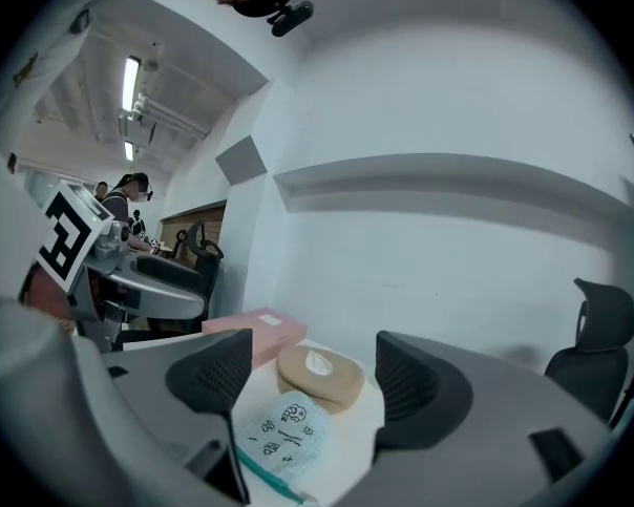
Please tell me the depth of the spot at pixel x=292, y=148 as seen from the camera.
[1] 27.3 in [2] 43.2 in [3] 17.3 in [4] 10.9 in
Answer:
1
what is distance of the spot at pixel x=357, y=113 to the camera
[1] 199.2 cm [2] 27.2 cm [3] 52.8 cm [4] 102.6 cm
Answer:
3
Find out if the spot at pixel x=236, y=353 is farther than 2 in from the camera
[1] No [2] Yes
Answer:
2
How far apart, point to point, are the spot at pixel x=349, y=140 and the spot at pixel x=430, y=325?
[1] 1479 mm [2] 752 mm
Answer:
2
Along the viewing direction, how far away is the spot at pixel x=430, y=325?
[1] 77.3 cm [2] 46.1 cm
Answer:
2
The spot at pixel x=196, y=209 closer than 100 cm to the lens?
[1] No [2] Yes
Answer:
1
